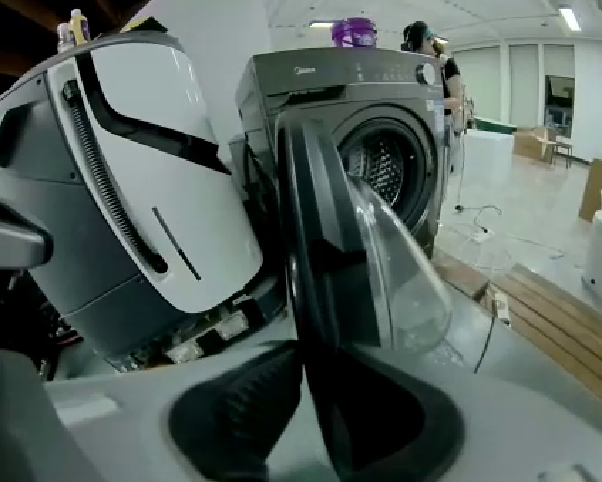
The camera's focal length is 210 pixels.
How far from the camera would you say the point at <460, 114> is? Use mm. 1125
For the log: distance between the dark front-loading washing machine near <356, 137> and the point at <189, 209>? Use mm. 469
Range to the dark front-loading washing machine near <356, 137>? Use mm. 496
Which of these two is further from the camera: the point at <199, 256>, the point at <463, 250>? point at <463, 250>
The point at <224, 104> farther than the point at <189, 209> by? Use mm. 899
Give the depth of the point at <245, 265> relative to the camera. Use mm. 703
